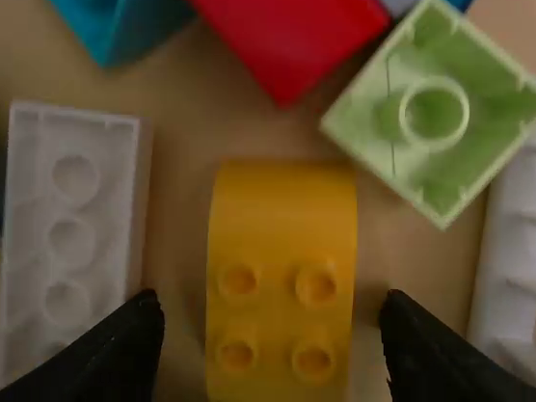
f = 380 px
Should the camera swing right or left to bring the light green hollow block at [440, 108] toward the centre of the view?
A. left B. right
B. right
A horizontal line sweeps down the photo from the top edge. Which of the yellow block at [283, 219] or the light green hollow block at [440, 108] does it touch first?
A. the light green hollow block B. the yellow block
A. the light green hollow block
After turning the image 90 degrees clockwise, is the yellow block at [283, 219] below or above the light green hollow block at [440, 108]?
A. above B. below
A. above
